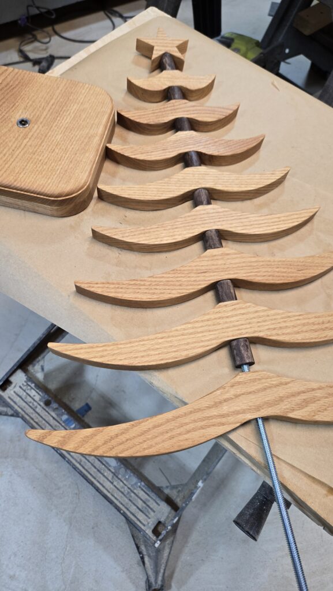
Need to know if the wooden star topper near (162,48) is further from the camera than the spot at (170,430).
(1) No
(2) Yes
(2)
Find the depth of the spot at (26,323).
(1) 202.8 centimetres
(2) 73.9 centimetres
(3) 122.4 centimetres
(3)
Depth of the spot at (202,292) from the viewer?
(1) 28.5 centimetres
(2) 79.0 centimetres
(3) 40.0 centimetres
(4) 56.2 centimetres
(2)
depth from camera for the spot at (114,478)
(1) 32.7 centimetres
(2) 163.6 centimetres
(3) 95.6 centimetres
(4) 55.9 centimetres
(3)
